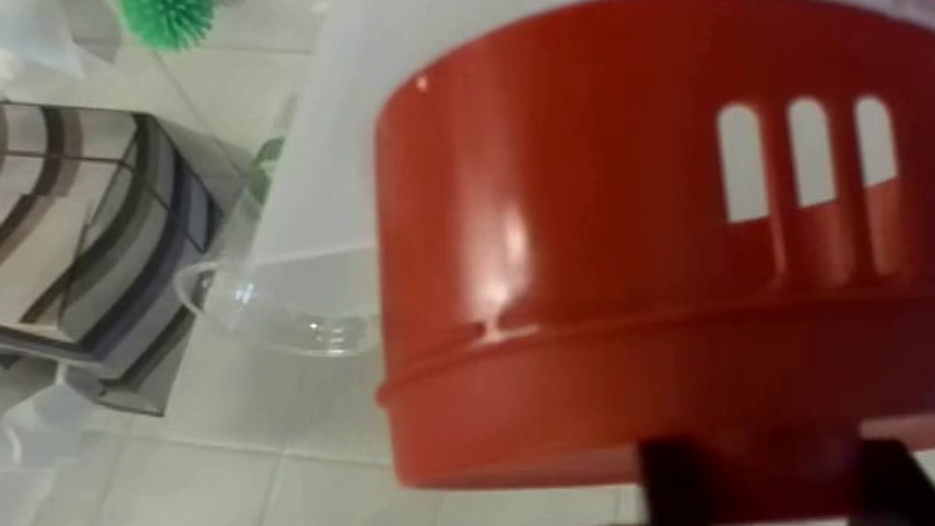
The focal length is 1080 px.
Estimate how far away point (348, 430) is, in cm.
70.3
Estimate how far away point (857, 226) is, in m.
0.14
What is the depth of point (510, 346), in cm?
14.3
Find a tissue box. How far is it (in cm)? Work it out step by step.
Location: (66, 214)
Opposite edges: (16, 352), (97, 110)
Apparent span = sqrt((97 - 16)^2 + (352 - 110)^2) = 255 px
True span ≈ 13.5 cm
Distance = focal length * true span / apparent span = 1080 * 13.5 / 255 = 57.2 cm
